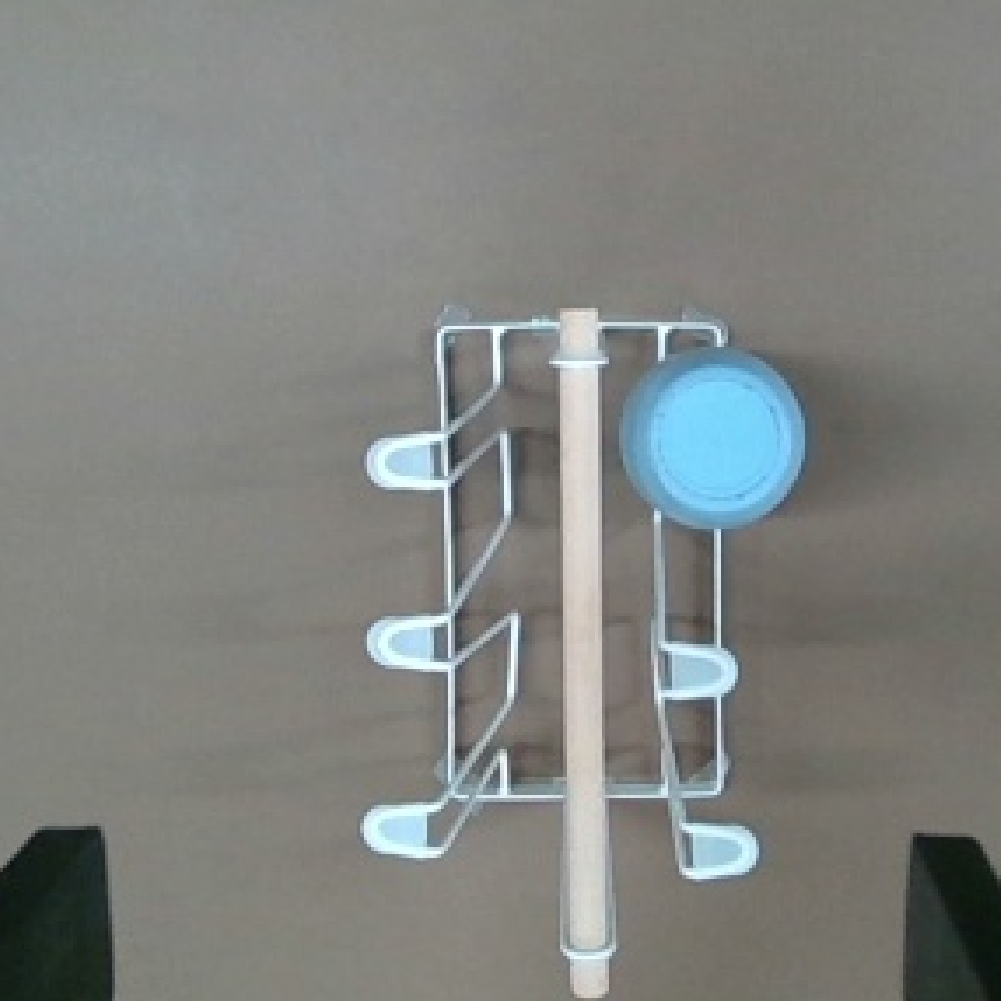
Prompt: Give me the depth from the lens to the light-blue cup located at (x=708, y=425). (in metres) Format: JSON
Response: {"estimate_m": 0.483}

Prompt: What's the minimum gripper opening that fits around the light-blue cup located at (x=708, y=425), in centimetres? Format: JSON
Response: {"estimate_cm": 6.5}

